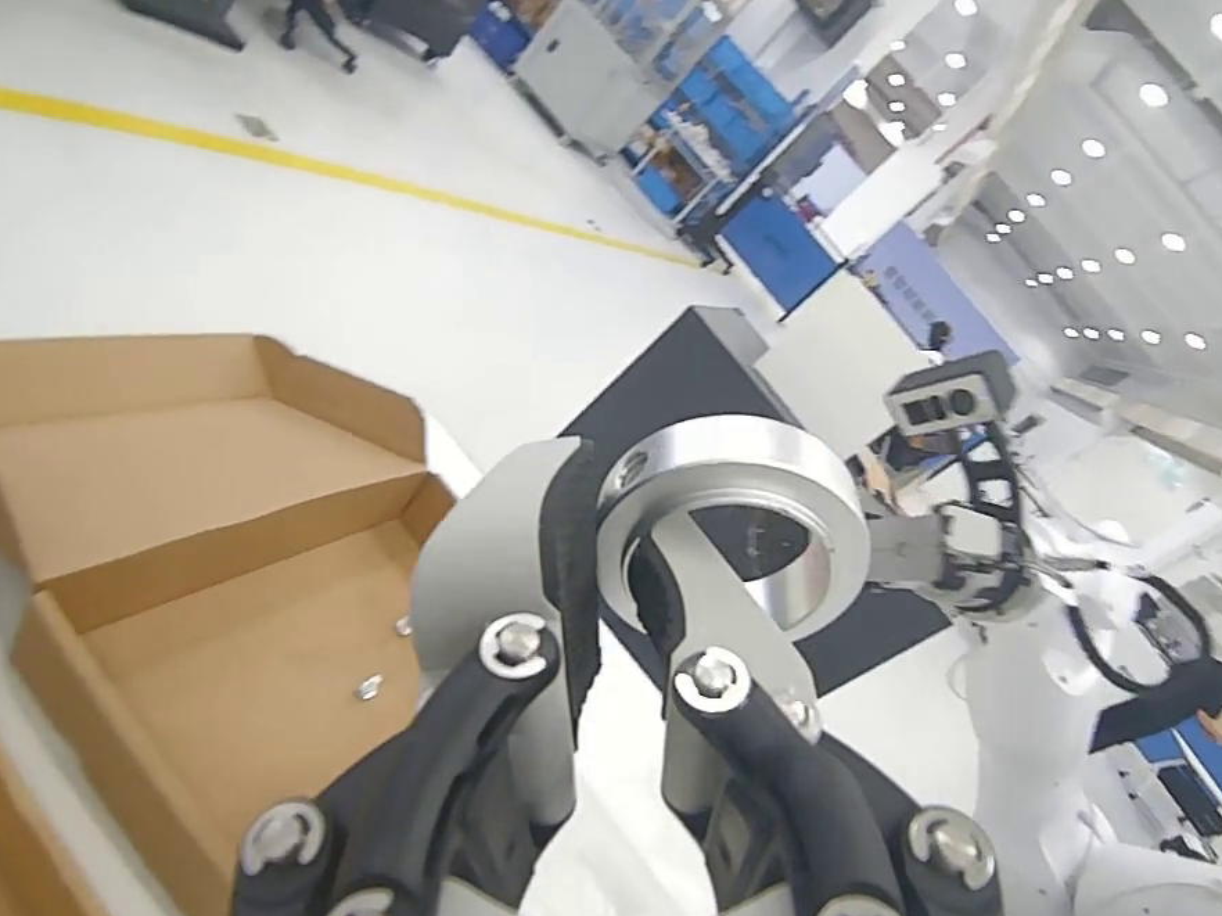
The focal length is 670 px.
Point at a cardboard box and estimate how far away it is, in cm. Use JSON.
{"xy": [218, 516], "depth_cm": 42.2}
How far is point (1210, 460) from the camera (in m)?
5.985
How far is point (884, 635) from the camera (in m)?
1.200
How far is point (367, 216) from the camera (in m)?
2.498
